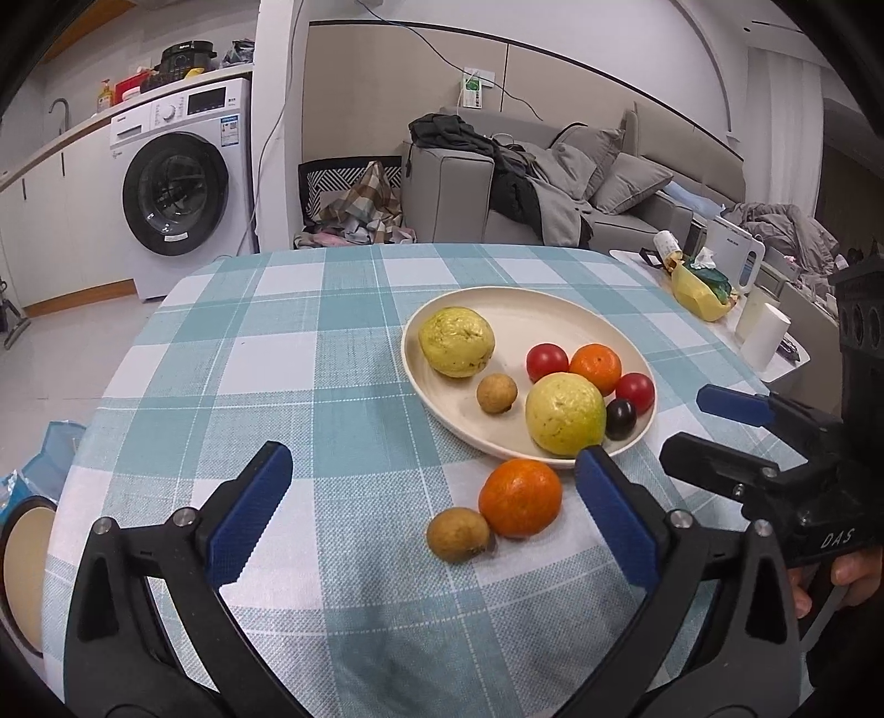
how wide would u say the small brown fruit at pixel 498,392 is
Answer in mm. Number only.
27
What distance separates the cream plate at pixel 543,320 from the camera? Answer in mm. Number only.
311
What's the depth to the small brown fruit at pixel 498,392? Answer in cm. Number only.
20.6
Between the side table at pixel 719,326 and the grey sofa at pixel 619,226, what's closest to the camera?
side table
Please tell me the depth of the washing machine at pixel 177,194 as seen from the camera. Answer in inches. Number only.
40.7
